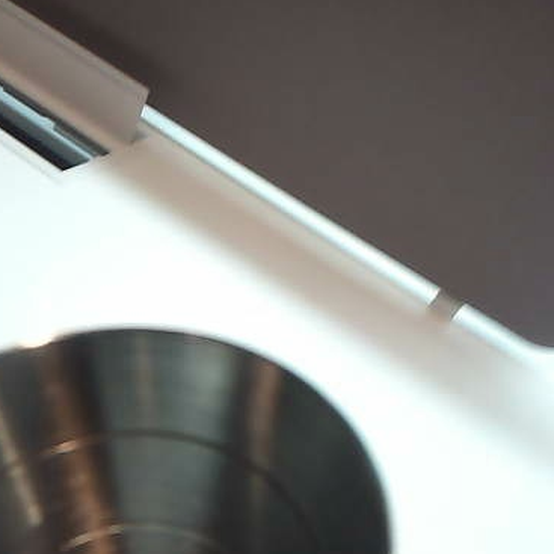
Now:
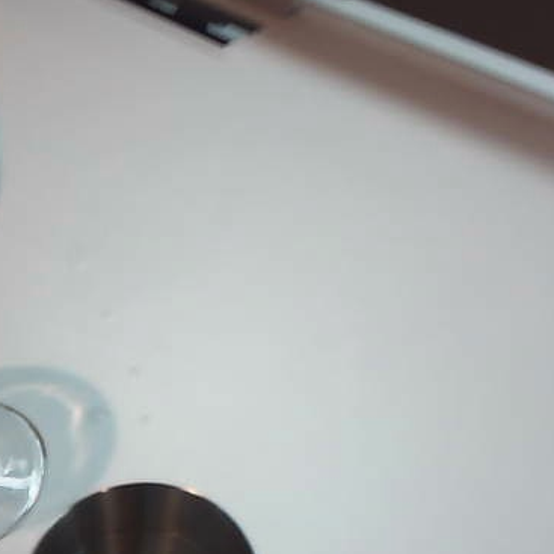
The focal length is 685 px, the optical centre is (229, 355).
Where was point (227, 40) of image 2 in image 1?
[68, 165]
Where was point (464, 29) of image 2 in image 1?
[289, 187]
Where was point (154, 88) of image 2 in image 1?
out of view
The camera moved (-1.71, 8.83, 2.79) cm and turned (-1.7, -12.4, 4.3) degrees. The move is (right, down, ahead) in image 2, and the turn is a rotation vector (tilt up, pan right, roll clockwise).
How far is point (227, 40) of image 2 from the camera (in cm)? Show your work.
In image 1: (68, 165)
Lens distortion: small
With the camera's turn undone = (68, 165) rotated by (1.7, 12.4, -4.3) degrees = (204, 156)
Parallax in y = 156 − 40 = 116 px
Pixels from centre = 156 − 355 = -199 px
Depth = (focal length × move down − pixels from centre × move ahead) ÷ parallax = (685 × 8.83 − (-199) × 2.79) ÷ 116 = (6048.55 − (-555.21)) ÷ 116 = 6603.76 ÷ 116 = 56.9 cm
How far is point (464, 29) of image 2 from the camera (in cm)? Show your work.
In image 1: (289, 187)
Lens distortion: small
With the camera's turn undone = (289, 187) rotated by (1.7, 12.4, -4.3) degrees = (430, 148)
Parallax in y = 148 − 29 = 119 px
Pixels from centre = 148 − 355 = -207 px
Depth = (focal length × move down − pixels from centre × move ahead) ÷ parallax = (685 × 8.83 − (-207) × 2.79) ÷ 119 = (6048.55 − (-577.53)) ÷ 119 = 6626.08 ÷ 119 = 55.7 cm
